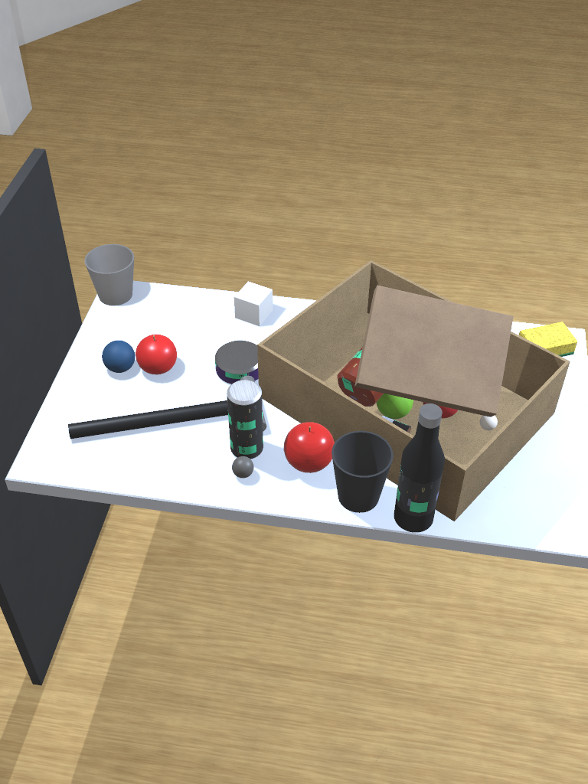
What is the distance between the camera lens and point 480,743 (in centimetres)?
182.9

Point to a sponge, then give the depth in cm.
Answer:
(552, 338), 161.2 cm

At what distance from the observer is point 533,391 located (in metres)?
1.527

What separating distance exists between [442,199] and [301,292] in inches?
28.55

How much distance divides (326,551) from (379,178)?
1.642 m

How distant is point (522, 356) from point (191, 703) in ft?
3.273

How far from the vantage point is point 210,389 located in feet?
5.132

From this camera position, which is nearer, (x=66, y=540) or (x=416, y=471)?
(x=416, y=471)

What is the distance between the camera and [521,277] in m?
2.896

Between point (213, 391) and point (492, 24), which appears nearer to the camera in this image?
point (213, 391)

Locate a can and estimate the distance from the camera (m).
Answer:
(245, 419), 1.380 m

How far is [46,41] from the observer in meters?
4.079

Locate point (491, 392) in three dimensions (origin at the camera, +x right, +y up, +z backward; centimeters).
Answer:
(30.3, -0.1, -138.9)

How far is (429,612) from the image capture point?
2041mm

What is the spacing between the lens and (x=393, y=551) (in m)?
2.155

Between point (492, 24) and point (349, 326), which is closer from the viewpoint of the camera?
point (349, 326)

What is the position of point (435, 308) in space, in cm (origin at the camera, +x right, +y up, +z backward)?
(21.9, 13.0, -140.6)

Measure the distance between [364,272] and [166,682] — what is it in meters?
0.965

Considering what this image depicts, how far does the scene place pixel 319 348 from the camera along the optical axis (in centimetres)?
162.7
